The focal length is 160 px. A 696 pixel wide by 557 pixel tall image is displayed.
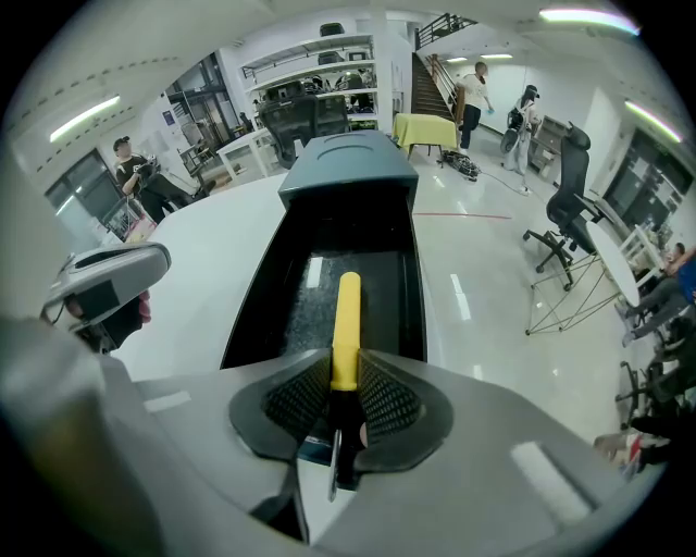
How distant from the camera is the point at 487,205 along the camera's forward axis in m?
1.41

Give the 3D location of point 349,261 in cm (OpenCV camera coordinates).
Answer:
(0.4, -1.2, 18.0)

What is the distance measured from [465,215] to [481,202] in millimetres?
415

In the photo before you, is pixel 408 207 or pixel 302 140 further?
pixel 302 140

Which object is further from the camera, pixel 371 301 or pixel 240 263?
pixel 240 263

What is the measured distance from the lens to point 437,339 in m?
0.13

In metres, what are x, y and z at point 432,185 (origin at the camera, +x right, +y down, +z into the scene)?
(1.015, -1.020, 1.673)

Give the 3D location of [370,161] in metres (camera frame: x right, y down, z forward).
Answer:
(0.029, -0.134, 0.176)

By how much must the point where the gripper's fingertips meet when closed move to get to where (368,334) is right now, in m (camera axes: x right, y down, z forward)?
(0.026, 0.001, 0.031)

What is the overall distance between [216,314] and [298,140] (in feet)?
5.57

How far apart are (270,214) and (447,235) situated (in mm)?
1384

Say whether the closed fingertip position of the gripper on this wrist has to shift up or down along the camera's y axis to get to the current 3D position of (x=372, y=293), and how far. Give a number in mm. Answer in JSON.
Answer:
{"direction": "up", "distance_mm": 33}

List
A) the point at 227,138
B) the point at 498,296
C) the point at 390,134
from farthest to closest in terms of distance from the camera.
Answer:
the point at 227,138 → the point at 390,134 → the point at 498,296

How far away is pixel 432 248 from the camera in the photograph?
1.17 m

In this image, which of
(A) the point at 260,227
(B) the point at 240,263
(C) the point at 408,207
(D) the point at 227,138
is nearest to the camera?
(C) the point at 408,207

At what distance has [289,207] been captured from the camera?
0.17 meters

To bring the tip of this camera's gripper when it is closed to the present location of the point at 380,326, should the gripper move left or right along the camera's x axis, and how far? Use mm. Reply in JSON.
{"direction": "right", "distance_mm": 37}

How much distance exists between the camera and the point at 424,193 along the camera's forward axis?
1.59 m

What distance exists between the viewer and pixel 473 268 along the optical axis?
1034mm

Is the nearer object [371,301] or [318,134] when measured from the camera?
[371,301]

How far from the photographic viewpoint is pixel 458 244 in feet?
3.83

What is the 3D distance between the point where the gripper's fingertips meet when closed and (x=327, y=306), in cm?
5.5

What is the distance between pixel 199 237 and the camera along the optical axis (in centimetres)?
28.1

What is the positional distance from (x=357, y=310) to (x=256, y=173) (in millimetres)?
3603

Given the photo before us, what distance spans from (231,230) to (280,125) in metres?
1.51

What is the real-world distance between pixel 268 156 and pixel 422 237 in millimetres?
3066

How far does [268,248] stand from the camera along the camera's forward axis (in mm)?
138
